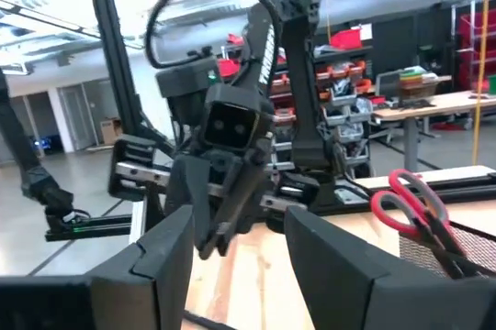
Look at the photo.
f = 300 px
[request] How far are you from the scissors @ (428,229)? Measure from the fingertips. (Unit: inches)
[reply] 10.5
